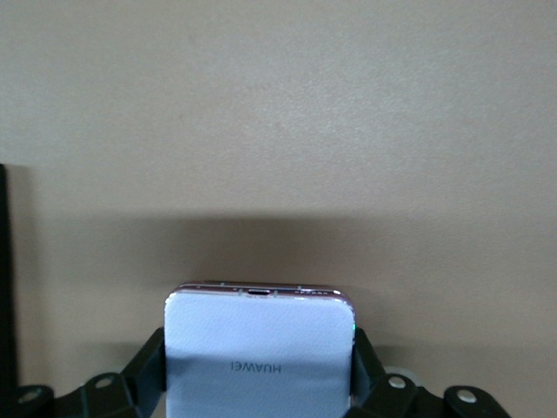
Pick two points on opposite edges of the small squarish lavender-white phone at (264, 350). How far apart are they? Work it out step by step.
True size ≈ 7.2 cm
Edge pixels: (165, 350), (351, 350)
Size in the image = 351 - 165 = 186 px
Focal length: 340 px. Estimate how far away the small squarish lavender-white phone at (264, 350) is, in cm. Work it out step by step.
Distance = focal length · true size / size in the image = 340 · 7.2 / 186 = 13.2 cm
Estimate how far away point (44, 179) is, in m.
0.143
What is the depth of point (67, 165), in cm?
14.2
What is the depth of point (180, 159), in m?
0.141
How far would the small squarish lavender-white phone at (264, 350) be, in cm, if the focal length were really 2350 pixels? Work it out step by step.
Distance = focal length · true size / size in the image = 2350 · 7.2 / 186 = 91.0 cm
